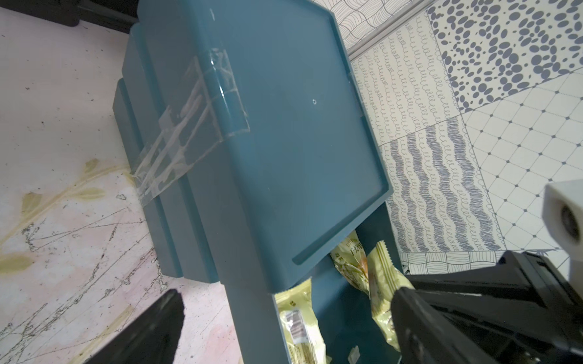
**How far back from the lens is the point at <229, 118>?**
about 11.8 centimeters

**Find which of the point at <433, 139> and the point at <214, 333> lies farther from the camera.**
the point at <433, 139>

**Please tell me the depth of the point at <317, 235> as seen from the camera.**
about 15.1 centimeters

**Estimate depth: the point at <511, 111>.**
about 55.3 centimeters

